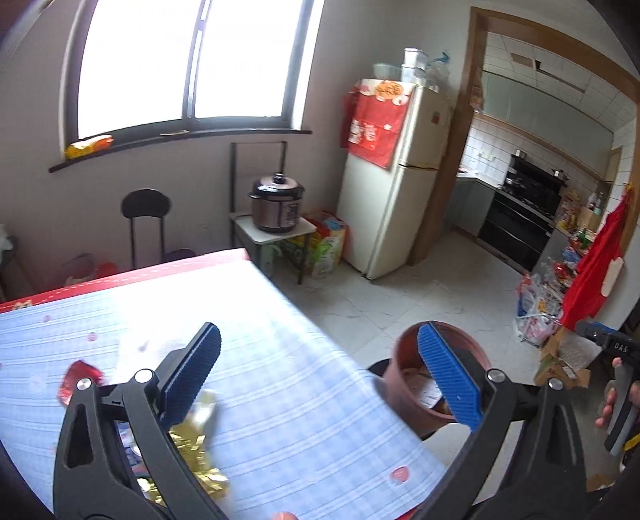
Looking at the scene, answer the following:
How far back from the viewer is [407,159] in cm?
128.8

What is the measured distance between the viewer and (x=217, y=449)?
23.1 centimetres

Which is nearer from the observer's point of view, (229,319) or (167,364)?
(167,364)

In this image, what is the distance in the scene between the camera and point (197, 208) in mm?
1284

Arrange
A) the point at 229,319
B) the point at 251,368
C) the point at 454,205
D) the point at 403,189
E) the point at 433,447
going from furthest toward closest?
the point at 454,205 > the point at 403,189 > the point at 433,447 > the point at 229,319 > the point at 251,368

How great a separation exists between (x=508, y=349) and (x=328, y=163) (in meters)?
1.959

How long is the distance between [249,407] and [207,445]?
89 mm

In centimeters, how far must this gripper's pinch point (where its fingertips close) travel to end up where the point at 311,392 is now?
25.5

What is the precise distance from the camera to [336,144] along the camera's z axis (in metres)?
1.672

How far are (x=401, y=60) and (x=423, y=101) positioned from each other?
2.927ft

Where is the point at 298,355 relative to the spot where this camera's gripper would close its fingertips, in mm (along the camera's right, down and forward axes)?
(-35, 123, 241)

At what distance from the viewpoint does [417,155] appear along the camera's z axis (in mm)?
1323

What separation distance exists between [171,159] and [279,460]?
131.0cm

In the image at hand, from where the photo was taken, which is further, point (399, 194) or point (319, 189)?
point (319, 189)

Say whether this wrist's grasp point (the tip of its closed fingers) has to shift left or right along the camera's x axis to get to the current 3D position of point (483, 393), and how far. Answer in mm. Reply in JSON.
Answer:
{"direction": "right", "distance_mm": 54}

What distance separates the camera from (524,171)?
2264 millimetres

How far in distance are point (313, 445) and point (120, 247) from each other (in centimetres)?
138.2

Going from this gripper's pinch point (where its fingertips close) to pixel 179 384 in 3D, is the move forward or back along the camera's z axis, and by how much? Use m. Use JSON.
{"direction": "back", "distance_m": 0.063}

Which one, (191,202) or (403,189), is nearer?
(191,202)

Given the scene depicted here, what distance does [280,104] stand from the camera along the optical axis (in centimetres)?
142.5

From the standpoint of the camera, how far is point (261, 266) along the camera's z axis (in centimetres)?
149.2

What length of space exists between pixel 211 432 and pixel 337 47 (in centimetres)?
191.8

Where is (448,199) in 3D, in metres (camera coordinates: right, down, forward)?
(1.098, -0.492, 1.874)

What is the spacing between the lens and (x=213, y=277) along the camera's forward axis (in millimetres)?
508

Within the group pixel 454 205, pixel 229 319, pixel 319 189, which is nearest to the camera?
pixel 229 319

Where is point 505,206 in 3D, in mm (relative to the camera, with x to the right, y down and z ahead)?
(2255, -614, 2351)

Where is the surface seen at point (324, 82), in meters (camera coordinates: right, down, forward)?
(0.024, -1.144, 1.323)
